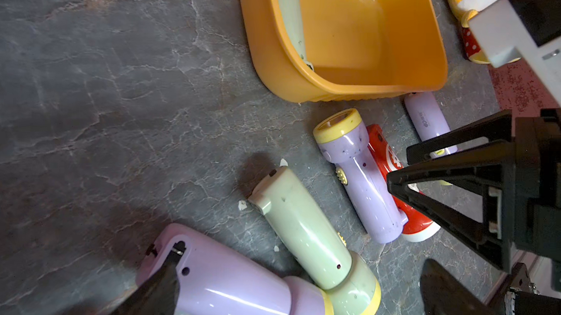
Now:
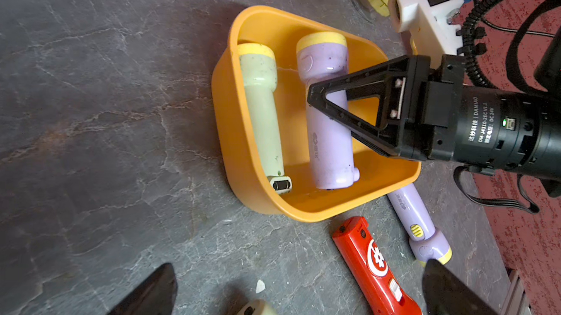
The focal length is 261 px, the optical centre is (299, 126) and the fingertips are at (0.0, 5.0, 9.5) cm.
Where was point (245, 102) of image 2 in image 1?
out of view
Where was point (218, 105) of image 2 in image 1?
out of view
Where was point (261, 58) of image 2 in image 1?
out of view
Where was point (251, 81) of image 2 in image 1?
out of view
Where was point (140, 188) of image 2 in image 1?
[175, 57]
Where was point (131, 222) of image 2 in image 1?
[168, 84]
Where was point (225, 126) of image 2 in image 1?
[250, 8]
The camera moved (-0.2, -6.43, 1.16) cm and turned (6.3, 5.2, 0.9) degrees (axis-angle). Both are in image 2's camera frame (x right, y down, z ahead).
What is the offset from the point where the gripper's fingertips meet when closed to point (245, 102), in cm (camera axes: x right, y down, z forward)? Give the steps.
Match in image 1: out of view, so can't triangulate
Depth by eye ≈ 17.3 cm
Right of the camera = (x - centre x) · depth / focal length = (245 - 299) · 17.3 / 261 = -3.6 cm
Down from the camera = (y - centre y) · depth / focal length = (102 - 126) · 17.3 / 261 = -1.6 cm
Offset = (right, down, depth) - fingertips = (-3.6, -1.6, 17.3) - (0.0, 5.0, 9.5) = (-3.6, -6.6, 7.8) cm
If I closed now, would that point be between the fingertips? no
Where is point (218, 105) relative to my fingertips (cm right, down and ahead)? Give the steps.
Match in image 1: out of view, so can't triangulate
Depth by eye ≈ 20.9 cm
Right of the camera ≈ -6.5 cm
Down from the camera ≈ -1.5 cm
Offset = (right, down, depth) - fingertips = (-6.5, -1.5, 20.9) - (0.0, 5.0, 9.5) = (-6.5, -6.5, 11.4) cm
If I closed now, would that point be between the fingertips? no
